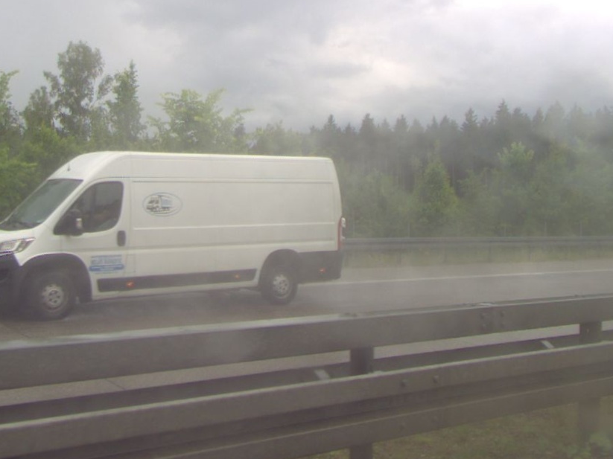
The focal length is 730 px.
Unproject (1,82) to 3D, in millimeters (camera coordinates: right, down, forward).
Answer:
(-7493, -3468, 17005)

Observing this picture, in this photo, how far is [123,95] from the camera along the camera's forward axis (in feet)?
66.6

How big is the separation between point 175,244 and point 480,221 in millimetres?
20545

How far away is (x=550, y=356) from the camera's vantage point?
444 cm

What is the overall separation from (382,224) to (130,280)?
5.16 metres

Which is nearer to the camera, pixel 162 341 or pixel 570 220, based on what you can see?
pixel 162 341

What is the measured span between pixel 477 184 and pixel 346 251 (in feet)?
57.2

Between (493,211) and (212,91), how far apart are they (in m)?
14.3

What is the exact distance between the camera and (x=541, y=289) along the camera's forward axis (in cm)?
464

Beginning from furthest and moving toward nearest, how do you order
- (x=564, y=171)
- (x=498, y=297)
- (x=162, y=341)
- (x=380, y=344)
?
(x=564, y=171) → (x=498, y=297) → (x=380, y=344) → (x=162, y=341)

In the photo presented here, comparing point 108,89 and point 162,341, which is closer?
point 162,341

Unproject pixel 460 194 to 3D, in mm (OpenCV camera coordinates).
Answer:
(5919, -1347, 30105)

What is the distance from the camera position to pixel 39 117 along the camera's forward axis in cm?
1851

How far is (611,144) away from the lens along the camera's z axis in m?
36.2

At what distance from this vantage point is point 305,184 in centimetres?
1284

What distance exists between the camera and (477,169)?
30005 mm

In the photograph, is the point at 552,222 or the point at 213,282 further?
the point at 552,222

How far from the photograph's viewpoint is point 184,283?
1134 centimetres

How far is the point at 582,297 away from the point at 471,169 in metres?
25.4

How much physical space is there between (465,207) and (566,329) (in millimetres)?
24544

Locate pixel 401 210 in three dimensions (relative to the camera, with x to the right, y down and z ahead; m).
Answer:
(1.73, -0.36, 14.26)

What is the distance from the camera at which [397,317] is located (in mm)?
4025

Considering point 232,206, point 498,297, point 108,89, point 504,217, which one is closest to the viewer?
point 498,297
